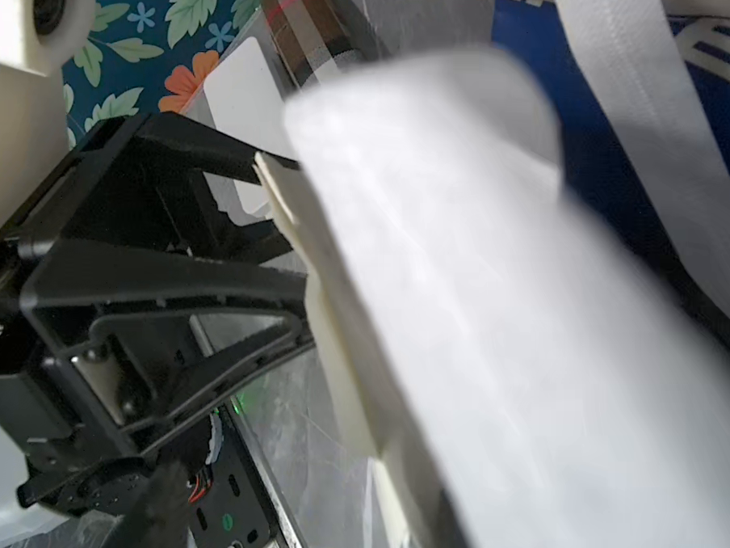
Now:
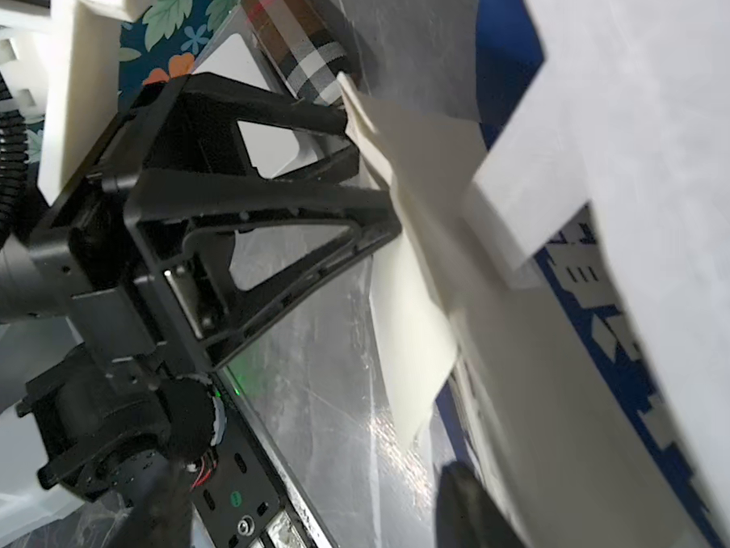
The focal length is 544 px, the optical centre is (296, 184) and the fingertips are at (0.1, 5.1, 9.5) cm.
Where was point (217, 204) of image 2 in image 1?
[128, 289]
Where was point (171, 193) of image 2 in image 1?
[78, 274]
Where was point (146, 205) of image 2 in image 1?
[44, 289]
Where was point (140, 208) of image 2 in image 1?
[37, 292]
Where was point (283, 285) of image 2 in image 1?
[220, 370]
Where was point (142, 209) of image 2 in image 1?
[39, 294]
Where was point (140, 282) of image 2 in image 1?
[48, 365]
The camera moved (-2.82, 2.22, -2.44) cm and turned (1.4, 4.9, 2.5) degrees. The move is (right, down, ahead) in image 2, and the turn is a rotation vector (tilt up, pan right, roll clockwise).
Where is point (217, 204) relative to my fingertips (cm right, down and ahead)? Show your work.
Same point in image 1: (128, 289)
Lens distortion: small
Corrected for the turn = (128, 289) rotated by (-1.4, -4.9, -2.5) degrees = (80, 315)
Disparity in x = 80 - 217 = -137 px
Pixels from centre = 80 - 296 = -216 px
Depth = (focal length * move right - pixels from centre * move ahead) / disparity = (544 * (-2.82) - (-216) * (-2.44)) / (-137) = (-1534.08 - 527.04) / (-137) = -2061.12 / (-137) = 15.0 cm
Right of the camera = (x - centre x) * depth / focal length = (217 - 296) * 15.0 / 544 = -2.2 cm
Down from the camera = (y - centre y) * depth / focal length = (204 - 184) * 15.0 / 544 = 0.6 cm
Offset = (right, down, depth) - fingertips = (-2.2, 0.6, 15.0) - (0.1, 5.1, 9.5) = (-2.3, -4.5, 5.5) cm
Between the fingers? no
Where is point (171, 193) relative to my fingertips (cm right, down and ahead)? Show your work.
Same point in image 1: (78, 274)
Lens distortion: small
Corrected for the turn = (78, 274) rotated by (-1.4, -4.9, -2.5) degrees = (25, 302)
Disparity in x = 25 - 171 = -146 px
Pixels from centre = 25 - 296 = -271 px
Depth = (focal length * move right - pixels from centre * move ahead) / disparity = (544 * (-2.82) - (-271) * (-2.44)) / (-146) = (-1534.08 - 661.24) / (-146) = -2195.32 / (-146) = 15.0 cm
Right of the camera = (x - centre x) * depth / focal length = (171 - 296) * 15.0 / 544 = -3.4 cm
Down from the camera = (y - centre y) * depth / focal length = (193 - 184) * 15.0 / 544 = 0.2 cm
Offset = (right, down, depth) - fingertips = (-3.4, 0.2, 15.0) - (0.1, 5.1, 9.5) = (-3.5, -4.9, 5.5) cm
Between the fingers? no
